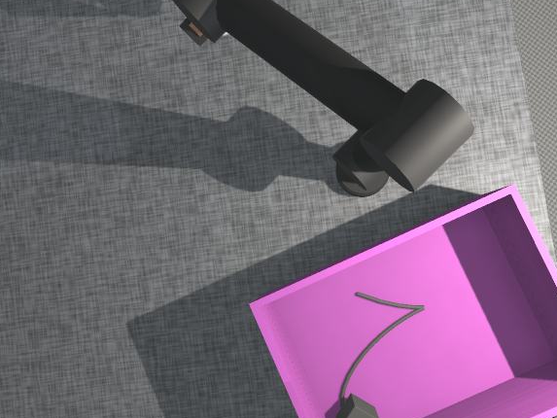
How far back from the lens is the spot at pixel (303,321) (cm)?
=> ~93.5 centimeters
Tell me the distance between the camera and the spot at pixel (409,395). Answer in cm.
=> ~91.0 centimeters
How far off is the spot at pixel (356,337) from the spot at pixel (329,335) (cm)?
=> ~4.5 centimeters
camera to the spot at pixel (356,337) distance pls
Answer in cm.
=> ~92.5 centimeters
